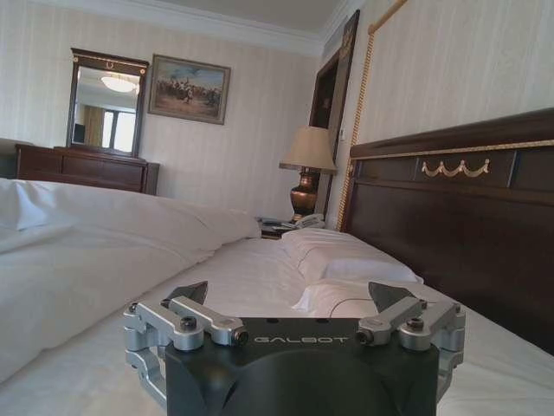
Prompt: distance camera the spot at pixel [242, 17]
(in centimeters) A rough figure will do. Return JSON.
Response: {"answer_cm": 348}

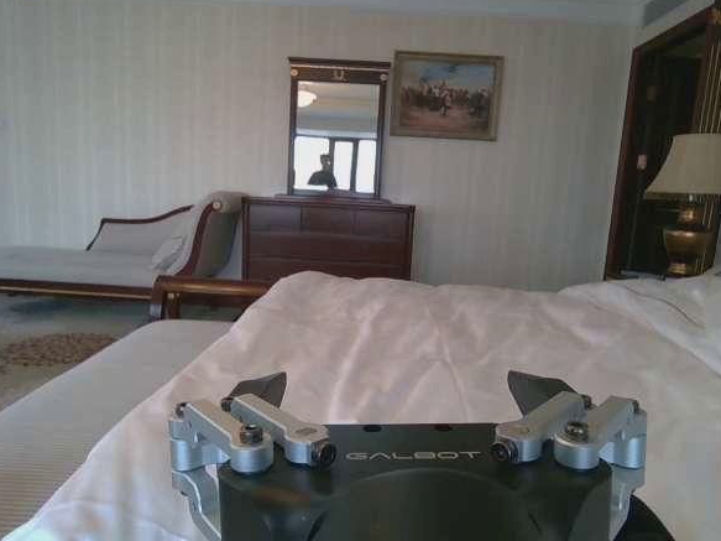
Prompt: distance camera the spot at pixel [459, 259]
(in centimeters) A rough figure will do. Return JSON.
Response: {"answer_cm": 379}

